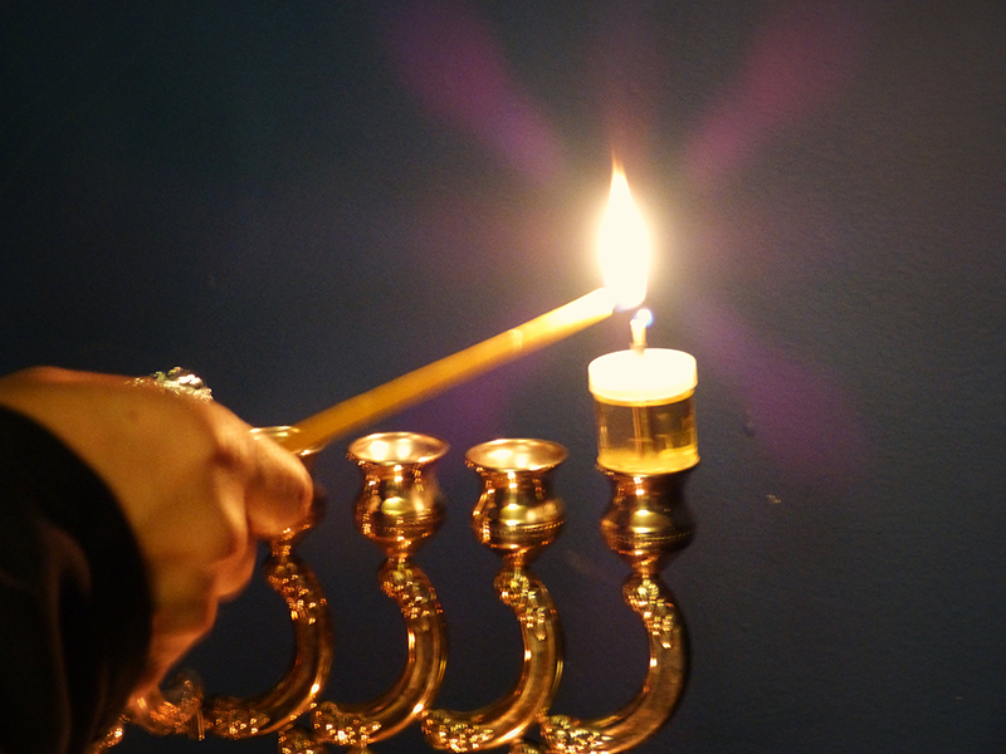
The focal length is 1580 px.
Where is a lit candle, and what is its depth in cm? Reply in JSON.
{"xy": [511, 342], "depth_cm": 38.2}
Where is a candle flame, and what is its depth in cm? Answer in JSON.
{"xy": [624, 244], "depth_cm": 43.2}
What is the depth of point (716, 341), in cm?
49.1
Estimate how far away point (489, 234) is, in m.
0.511
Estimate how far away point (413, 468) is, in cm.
46.6
